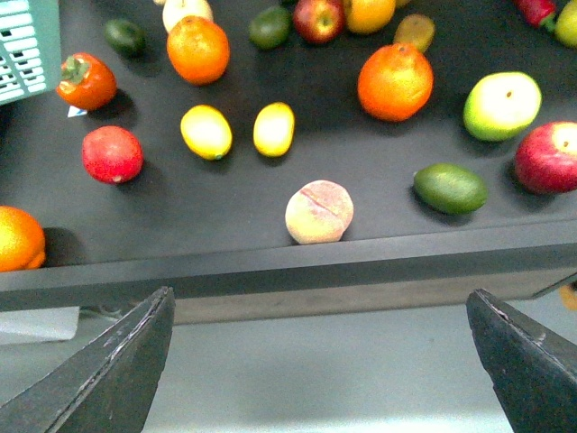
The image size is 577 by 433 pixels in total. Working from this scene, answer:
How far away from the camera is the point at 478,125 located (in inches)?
17.36

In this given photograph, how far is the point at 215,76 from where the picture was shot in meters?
0.543

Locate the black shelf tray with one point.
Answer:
[271, 262]

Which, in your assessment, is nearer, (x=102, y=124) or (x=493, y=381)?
(x=493, y=381)

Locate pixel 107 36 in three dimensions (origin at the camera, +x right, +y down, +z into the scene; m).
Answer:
(-0.300, -0.305, 0.589)

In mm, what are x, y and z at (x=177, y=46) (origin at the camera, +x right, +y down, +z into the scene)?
(-157, -245, 501)

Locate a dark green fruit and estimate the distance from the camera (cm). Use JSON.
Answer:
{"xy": [450, 188], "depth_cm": 39.5}

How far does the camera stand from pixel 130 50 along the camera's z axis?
0.595 m

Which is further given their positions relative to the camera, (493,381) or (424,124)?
(424,124)

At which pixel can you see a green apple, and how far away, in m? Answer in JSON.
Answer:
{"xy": [502, 105], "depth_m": 0.419}

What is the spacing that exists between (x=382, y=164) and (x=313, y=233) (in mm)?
156

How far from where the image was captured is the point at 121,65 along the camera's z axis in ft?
1.995

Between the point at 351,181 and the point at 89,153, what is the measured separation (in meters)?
0.334

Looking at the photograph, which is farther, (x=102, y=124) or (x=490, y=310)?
(x=102, y=124)

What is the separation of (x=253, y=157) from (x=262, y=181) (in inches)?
1.67

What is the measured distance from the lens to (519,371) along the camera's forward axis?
3.11 inches

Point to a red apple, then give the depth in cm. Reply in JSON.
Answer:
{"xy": [547, 158], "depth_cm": 38.0}

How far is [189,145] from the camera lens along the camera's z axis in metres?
0.478

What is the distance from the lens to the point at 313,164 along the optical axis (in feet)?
1.569

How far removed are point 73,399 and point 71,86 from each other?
583mm

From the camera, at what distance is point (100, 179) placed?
46.9 cm

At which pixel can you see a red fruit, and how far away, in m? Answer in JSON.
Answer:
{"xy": [113, 153], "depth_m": 0.456}
